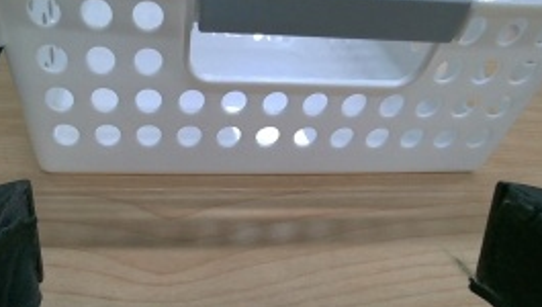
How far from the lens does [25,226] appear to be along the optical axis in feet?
0.242

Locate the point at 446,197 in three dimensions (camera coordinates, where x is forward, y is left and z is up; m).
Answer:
(0.198, -0.074, -0.019)

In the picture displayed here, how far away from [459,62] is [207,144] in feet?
0.308

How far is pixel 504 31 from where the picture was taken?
16.1cm

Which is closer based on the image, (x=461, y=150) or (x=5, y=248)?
(x=5, y=248)

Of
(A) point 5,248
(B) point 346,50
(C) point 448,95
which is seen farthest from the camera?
(B) point 346,50

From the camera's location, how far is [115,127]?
0.157 meters

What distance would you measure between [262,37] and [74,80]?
16.4cm

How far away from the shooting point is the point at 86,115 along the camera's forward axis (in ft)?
0.498

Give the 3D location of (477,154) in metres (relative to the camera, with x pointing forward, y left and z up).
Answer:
(0.205, -0.088, -0.001)

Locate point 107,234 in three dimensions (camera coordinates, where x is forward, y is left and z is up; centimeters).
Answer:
(14.9, 5.8, -2.8)

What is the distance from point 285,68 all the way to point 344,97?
101 mm

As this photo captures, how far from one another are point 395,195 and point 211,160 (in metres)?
0.078

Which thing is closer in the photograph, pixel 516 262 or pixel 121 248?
pixel 516 262

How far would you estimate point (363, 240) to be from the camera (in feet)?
0.554

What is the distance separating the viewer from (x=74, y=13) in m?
0.128

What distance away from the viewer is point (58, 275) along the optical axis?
132mm

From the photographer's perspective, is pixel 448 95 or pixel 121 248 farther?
pixel 448 95

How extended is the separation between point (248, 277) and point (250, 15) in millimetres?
82

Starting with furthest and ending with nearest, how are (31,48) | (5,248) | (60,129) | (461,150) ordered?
1. (461,150)
2. (60,129)
3. (31,48)
4. (5,248)

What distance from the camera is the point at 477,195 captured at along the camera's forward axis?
202mm

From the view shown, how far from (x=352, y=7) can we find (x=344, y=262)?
0.084 meters

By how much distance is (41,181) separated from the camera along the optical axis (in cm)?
16.3
